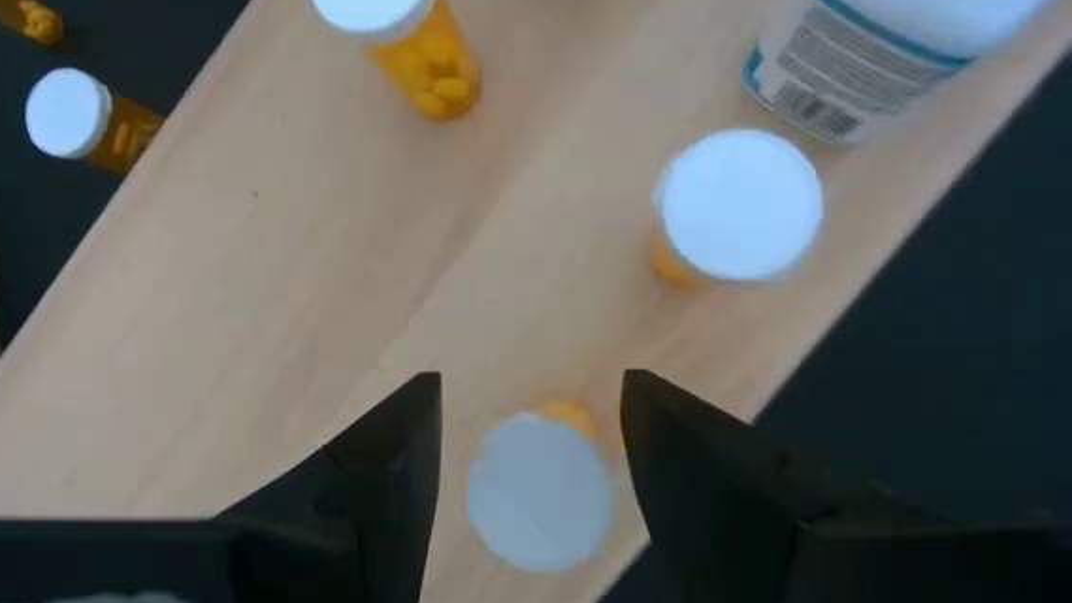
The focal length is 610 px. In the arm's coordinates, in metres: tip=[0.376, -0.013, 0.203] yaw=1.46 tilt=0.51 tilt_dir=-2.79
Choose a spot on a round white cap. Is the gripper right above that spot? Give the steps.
Round white cap: pixel (537, 496)
Spot straight below the gripper: (563, 374)
Offset right in the image ≈ 0.002 m
Offset up in the image ≈ -0.018 m
Image right, in the arm's axes = (cos(yaw), sin(yaw)) = (cos(1.46), sin(1.46)) = (0.111, 0.994)
Image up, in the arm's axes = (-sin(yaw), cos(yaw)) = (-0.994, 0.111)
Move = offset right * image right + offset up * image up = 0.002 * (0.111, 0.994) + (-0.018) * (-0.994, 0.111) = (0.018, 0.000) m
Target = tip + move = (0.376, -0.013) + (0.018, 0.000) = (0.394, -0.013) m
Length of the move = sqrt(0.018^2 + 0.000^2) = 0.018 m
Lined up (within 0.02 m)? 0.018 < 0.02, so yes
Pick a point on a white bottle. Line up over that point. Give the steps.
White bottle: pixel (897, 12)
Spot straight below the gripper: (563, 374)
Offset right in the image ≈ 0.063 m
Offset up in the image ≈ 0.063 m
Image right, in the arm's axes = (cos(yaw), sin(yaw)) = (cos(1.46), sin(1.46)) = (0.111, 0.994)
Image up, in the arm's axes = (-sin(yaw), cos(yaw)) = (-0.994, 0.111)
Move = offset right * image right + offset up * image up = 0.063 * (0.111, 0.994) + 0.063 * (-0.994, 0.111) = (-0.056, 0.070) m
Target = tip + move = (0.376, -0.013) + (-0.056, 0.070) = (0.320, 0.057) m
Length of the move = sqrt((-0.056)^2 + 0.070^2) = 0.090 m
Lined up already (within 0.02 m)? 0.090 >= 0.02, so no
